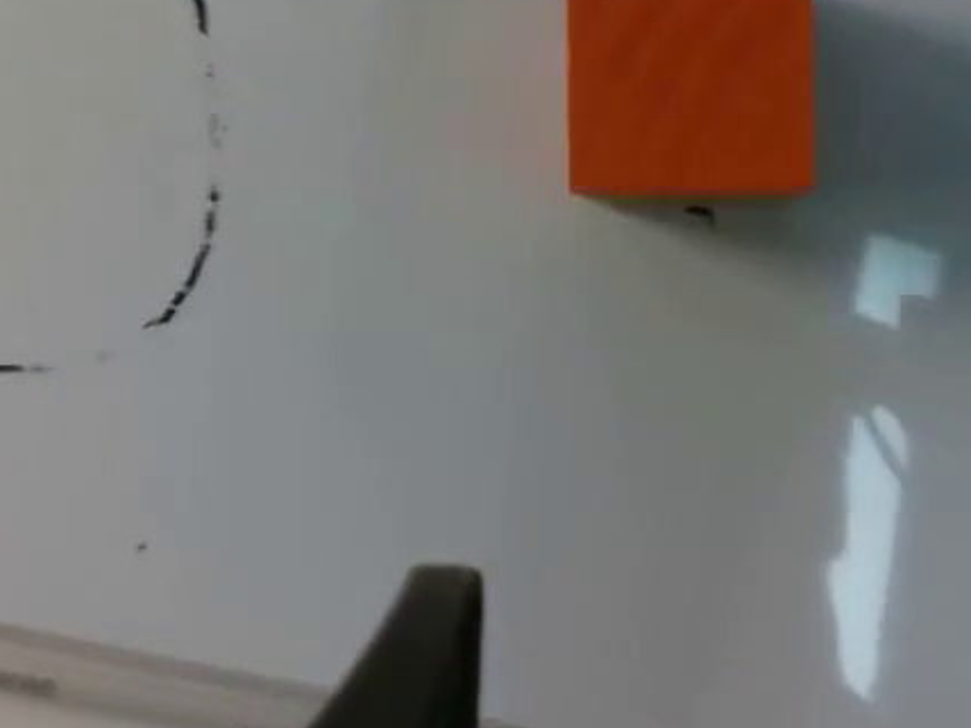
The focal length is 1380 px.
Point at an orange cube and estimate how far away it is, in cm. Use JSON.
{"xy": [690, 64], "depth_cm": 26.4}
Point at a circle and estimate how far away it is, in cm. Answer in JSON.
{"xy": [19, 100], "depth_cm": 34.2}
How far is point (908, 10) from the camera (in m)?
0.314
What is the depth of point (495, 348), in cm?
32.9
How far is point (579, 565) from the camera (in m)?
0.329
